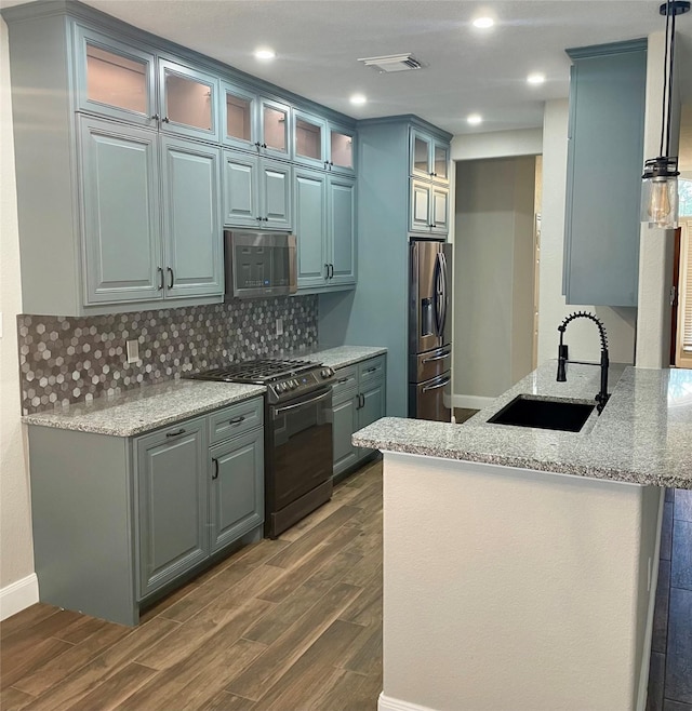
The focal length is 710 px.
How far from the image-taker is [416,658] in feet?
7.59

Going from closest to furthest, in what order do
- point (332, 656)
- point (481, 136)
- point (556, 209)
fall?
1. point (332, 656)
2. point (556, 209)
3. point (481, 136)

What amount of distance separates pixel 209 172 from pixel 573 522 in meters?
2.68

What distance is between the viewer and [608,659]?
204 centimetres

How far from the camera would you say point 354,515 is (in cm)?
444

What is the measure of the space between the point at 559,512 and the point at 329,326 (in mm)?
3917

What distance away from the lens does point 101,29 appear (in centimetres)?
311

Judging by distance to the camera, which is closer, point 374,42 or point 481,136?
point 374,42

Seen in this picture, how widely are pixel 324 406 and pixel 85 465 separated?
1.74 m

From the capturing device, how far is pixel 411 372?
224 inches

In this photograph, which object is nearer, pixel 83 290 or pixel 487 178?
pixel 83 290

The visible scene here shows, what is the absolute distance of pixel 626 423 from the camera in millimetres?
2420

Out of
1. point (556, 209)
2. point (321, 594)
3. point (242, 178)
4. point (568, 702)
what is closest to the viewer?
point (568, 702)

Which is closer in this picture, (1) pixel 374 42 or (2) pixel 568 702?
(2) pixel 568 702

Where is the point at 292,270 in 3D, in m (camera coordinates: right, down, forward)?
(-0.35, -0.55, 4.62)

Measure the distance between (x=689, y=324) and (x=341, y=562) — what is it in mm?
9101

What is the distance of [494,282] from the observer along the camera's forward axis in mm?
7363

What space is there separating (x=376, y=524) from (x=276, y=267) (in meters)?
1.68

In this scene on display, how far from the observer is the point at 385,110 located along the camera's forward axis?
523 centimetres

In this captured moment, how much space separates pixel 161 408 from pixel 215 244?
1.04 meters

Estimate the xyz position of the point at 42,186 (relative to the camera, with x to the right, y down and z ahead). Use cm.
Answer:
(-130, -73, 306)

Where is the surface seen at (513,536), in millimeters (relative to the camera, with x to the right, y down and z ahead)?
(500, 542, 2135)

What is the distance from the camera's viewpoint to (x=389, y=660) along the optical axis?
236 centimetres
